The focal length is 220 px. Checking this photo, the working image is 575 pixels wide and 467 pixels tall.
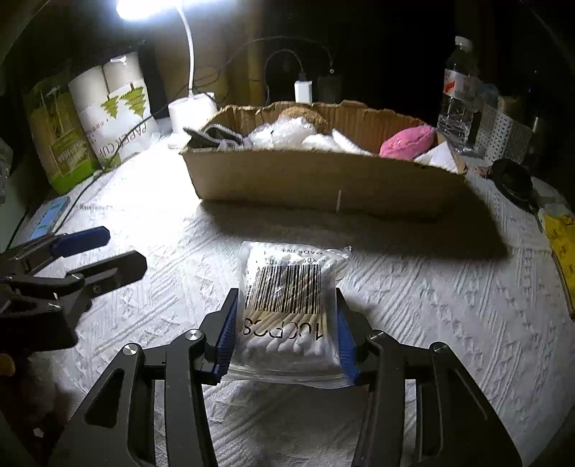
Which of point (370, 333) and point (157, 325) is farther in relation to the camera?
point (157, 325)

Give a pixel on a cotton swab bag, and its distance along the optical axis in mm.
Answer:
(289, 305), 101 mm

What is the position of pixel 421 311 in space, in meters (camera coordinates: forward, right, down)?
(0.131, 0.100, 0.057)

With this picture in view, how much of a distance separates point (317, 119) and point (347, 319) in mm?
213

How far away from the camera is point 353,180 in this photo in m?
0.166

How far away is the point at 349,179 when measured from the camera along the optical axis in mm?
166

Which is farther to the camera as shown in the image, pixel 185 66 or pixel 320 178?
pixel 185 66

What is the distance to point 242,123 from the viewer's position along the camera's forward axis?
0.868 feet

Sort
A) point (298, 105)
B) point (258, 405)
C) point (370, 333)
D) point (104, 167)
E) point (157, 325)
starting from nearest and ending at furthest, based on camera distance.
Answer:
1. point (370, 333)
2. point (258, 405)
3. point (157, 325)
4. point (298, 105)
5. point (104, 167)

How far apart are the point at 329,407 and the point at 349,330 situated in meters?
0.064

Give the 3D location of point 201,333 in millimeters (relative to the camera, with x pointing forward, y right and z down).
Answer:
(75, -32, 39)

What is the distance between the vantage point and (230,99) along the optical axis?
51.5cm

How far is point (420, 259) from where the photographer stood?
0.161 meters

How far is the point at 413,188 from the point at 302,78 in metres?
0.286

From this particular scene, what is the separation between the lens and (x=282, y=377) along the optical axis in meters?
0.086

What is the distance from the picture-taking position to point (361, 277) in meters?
0.156

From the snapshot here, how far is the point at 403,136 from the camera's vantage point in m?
0.195

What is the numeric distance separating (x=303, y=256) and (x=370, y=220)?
0.353 feet
